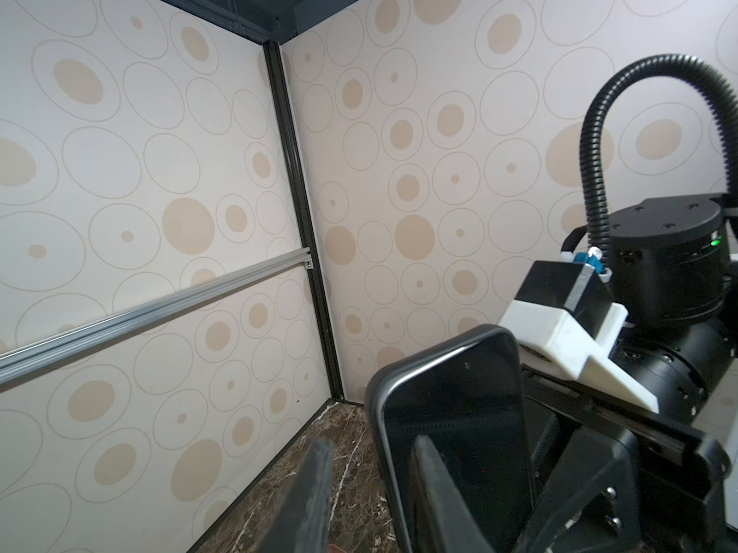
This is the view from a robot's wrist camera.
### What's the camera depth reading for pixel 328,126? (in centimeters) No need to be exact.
81

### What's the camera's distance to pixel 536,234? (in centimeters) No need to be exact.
64

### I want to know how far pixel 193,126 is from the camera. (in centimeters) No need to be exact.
64

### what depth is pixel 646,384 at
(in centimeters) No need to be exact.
18

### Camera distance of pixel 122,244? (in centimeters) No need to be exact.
53

